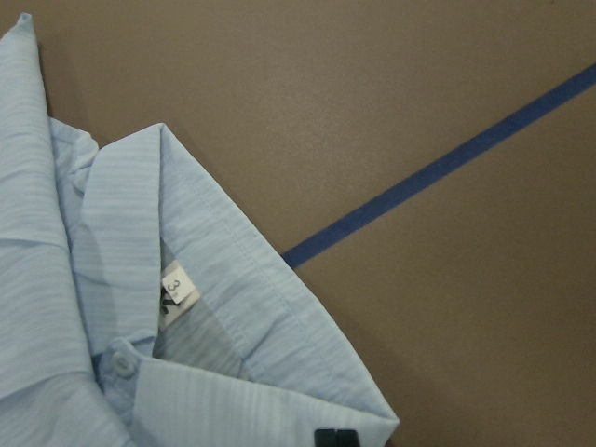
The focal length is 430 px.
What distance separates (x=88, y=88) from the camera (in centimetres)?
27.9

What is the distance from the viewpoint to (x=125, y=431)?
174 mm

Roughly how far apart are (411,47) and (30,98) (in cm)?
22.5

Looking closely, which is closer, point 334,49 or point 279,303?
point 279,303

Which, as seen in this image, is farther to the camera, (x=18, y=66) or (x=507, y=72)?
(x=18, y=66)

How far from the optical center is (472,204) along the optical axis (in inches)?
8.23

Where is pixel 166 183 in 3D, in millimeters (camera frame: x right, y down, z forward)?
(-70, -20, 226)

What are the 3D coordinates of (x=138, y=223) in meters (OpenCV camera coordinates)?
(-0.080, 0.000, 0.215)

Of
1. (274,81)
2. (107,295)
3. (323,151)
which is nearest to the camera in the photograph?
(107,295)

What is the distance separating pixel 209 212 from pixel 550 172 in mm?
169

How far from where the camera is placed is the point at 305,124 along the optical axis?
0.796ft

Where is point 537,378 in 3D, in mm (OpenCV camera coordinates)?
(97, 64, 175)

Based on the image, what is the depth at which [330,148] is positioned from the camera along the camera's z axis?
234 millimetres

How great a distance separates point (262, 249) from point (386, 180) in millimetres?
73

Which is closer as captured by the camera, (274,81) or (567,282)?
(567,282)

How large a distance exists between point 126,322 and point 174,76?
15.7 centimetres

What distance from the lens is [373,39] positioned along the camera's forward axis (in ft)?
0.853

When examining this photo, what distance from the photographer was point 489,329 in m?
0.185

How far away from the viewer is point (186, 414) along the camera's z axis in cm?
17.1

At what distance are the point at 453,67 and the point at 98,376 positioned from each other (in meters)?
0.242

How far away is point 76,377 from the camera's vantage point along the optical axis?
181mm

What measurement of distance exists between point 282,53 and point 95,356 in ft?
0.649

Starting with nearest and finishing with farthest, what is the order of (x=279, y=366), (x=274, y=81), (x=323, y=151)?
(x=279, y=366), (x=323, y=151), (x=274, y=81)
